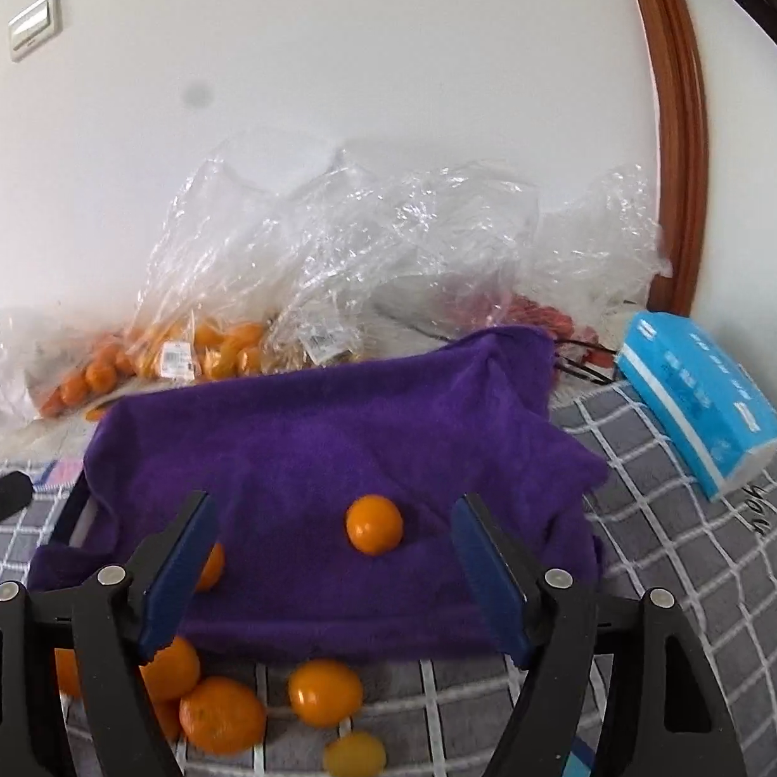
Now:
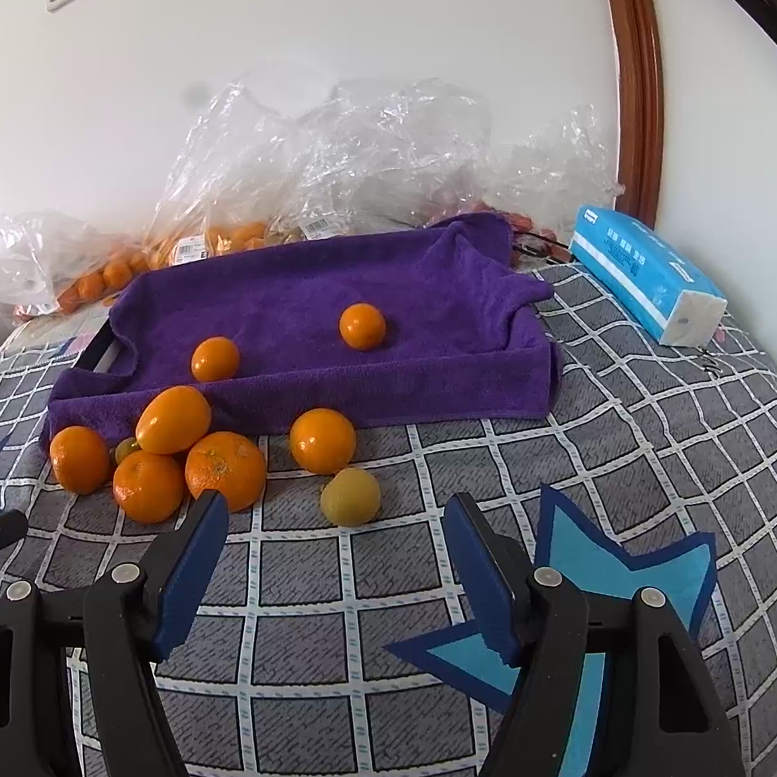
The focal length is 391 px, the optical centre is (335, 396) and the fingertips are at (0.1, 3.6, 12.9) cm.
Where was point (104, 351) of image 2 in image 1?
[79, 514]
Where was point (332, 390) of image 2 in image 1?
[336, 644]
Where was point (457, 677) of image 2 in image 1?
out of view
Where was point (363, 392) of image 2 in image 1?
[372, 645]
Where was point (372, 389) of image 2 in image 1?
[382, 643]
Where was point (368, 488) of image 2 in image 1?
[374, 756]
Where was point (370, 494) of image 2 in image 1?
[376, 761]
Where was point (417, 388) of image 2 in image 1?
[435, 640]
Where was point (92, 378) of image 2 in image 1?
[69, 555]
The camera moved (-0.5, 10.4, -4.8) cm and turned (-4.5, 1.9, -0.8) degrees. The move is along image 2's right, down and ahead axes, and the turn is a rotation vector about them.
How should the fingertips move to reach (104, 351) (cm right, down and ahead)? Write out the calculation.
In image 1: (79, 514)
Lens distortion: too large to triangulate
Depth ≈ 29.0 cm
Right of the camera ≈ -19.7 cm
Down from the camera ≈ -3.8 cm
From the fingertips = (right, down, depth) − fingertips = (-19.7, -3.8, 29.0) − (0.1, 3.6, 12.9) = (-19.8, -7.4, 16.1) cm
Between the fingers? no
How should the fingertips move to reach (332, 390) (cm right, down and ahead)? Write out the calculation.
In image 1: (336, 644)
Lens distortion: too large to triangulate
Depth ≈ 20.8 cm
Right of the camera = (x − centre x) × depth ÷ focal length = (332 − 335) × 20.8 ÷ 391 = -0.2 cm
Down from the camera = (y − centre y) × depth ÷ focal length = (390 − 396) × 20.8 ÷ 391 = -0.3 cm
From the fingertips = (right, down, depth) − fingertips = (-0.2, -0.3, 20.8) − (0.1, 3.6, 12.9) = (-0.3, -3.9, 7.9) cm
Between the fingers? no
